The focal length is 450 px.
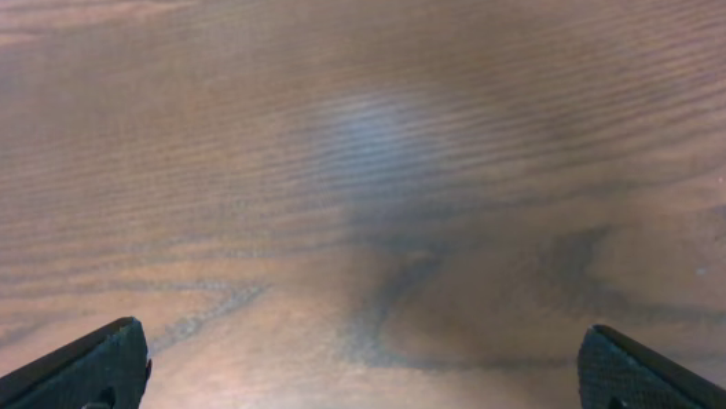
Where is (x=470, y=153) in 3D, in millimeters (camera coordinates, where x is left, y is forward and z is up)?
(-53, 219, 25)

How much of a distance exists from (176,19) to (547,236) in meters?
0.243

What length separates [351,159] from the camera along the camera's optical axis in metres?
0.225

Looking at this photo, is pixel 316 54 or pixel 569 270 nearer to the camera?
pixel 569 270

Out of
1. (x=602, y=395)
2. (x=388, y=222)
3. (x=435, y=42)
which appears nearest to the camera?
(x=602, y=395)

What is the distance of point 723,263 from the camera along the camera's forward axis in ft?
0.625

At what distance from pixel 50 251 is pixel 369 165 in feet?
0.559

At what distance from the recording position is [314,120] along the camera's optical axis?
0.234 metres

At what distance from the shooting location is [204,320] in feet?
0.683

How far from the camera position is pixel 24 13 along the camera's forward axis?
0.283 m

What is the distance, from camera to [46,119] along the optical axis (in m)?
0.254

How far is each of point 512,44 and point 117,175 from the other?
223mm

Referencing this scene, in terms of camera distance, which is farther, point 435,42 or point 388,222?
point 435,42

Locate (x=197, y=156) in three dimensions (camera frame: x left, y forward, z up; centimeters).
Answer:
(8.8, 23.6, 2.6)

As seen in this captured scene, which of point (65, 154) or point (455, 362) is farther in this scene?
point (65, 154)

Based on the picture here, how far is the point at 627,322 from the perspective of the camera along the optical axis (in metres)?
0.188

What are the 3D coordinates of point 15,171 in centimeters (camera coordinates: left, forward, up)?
(19.4, 24.5, 1.9)

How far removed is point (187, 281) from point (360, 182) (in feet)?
0.316

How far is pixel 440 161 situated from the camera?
219 mm

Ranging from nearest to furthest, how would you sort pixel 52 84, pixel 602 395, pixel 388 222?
pixel 602 395 < pixel 388 222 < pixel 52 84

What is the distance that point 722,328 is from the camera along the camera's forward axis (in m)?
0.183

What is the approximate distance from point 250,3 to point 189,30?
0.041 metres

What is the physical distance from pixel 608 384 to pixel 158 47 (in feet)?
0.903
